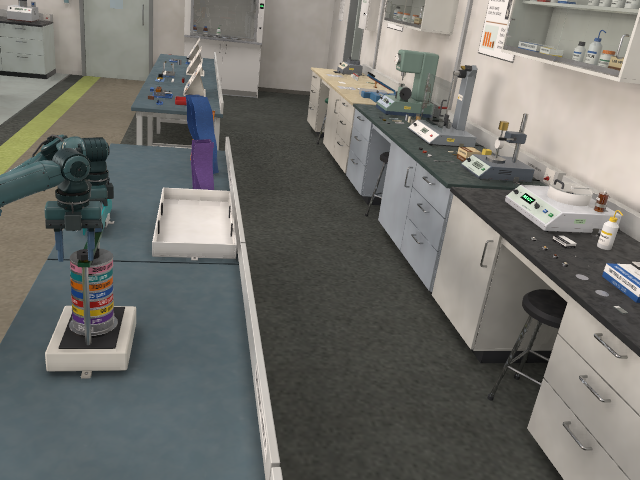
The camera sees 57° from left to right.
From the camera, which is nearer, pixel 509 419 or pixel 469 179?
pixel 509 419

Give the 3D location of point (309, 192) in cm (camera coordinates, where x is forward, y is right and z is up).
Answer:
(549.7, -9.9, 44.6)

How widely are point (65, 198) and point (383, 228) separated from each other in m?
3.793

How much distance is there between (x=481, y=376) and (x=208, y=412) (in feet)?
6.507

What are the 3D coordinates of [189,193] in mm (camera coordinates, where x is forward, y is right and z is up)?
(2760, -615, 219)

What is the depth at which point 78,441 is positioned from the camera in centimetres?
131.0

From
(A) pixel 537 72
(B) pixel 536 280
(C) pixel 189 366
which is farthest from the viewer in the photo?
(A) pixel 537 72

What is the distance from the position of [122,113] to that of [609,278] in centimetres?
661.4

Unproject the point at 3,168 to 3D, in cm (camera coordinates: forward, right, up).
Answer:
(512.0, -276.9, 62.6)

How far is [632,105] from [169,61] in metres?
5.403

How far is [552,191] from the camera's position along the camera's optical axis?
2981mm

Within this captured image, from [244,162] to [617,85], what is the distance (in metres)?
3.848

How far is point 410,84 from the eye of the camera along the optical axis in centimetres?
622.2

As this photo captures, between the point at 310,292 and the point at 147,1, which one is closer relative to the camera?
the point at 310,292

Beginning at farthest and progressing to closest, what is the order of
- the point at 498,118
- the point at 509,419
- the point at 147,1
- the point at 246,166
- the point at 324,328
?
the point at 147,1 > the point at 246,166 > the point at 498,118 > the point at 324,328 > the point at 509,419

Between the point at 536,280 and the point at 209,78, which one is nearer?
the point at 536,280

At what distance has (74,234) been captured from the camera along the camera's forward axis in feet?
7.523

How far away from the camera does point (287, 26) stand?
9.974 meters

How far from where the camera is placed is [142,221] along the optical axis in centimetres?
248.9

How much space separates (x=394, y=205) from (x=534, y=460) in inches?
88.84

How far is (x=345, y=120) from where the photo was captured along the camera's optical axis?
5953mm

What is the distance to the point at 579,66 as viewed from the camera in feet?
9.920

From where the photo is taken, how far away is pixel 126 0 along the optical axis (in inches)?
367.63
